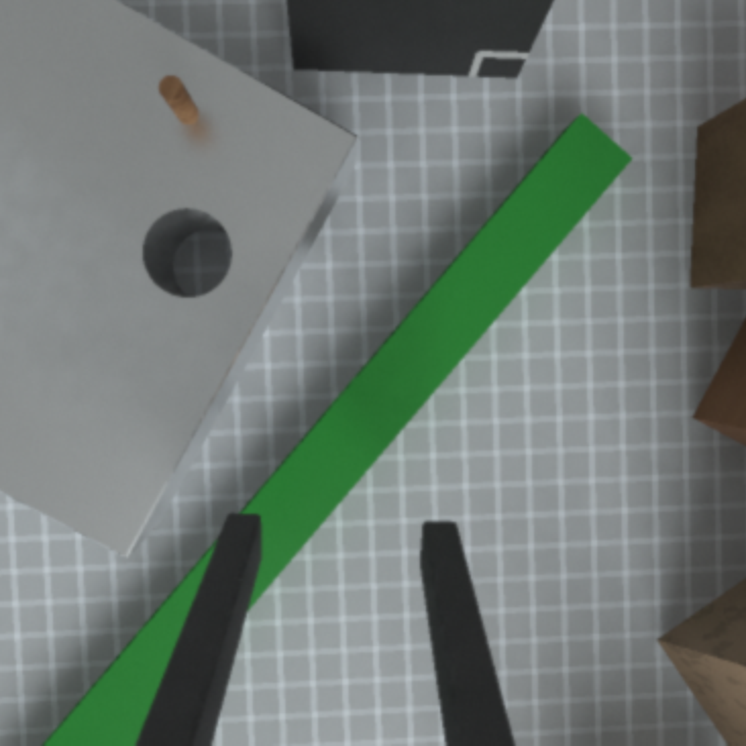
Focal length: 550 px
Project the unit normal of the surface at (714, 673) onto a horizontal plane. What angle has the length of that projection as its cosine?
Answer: Approximately 24°.
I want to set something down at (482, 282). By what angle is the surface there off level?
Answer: Approximately 0°.
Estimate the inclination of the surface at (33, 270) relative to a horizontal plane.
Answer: Approximately 0°.
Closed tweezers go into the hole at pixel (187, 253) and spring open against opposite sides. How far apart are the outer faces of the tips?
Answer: Approximately 1.8 centimetres.
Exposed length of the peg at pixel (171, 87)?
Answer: Approximately 1.2 centimetres.
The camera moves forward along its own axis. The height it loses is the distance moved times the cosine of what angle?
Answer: Approximately 5°.
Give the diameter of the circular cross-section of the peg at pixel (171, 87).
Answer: Approximately 0.5 centimetres.
